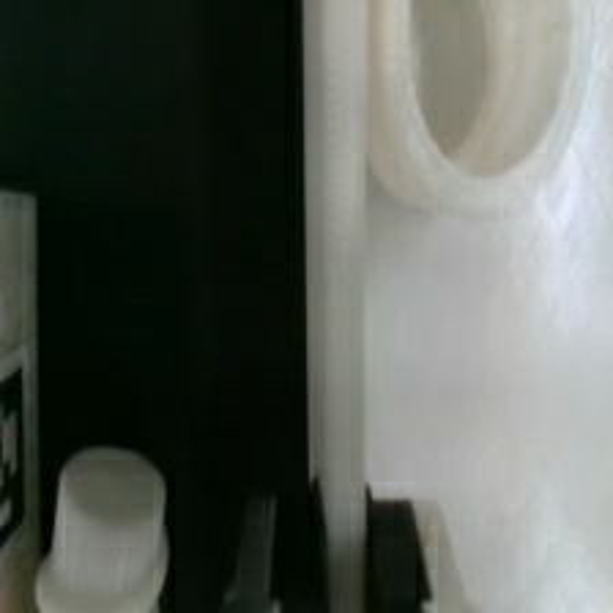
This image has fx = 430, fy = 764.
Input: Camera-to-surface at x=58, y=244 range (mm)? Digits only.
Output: 101
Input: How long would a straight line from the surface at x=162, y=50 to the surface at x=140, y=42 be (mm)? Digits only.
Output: 5
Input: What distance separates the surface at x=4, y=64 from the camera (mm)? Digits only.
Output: 98
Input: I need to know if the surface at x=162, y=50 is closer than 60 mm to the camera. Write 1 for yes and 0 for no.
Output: 0
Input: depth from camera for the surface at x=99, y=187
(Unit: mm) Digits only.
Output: 100
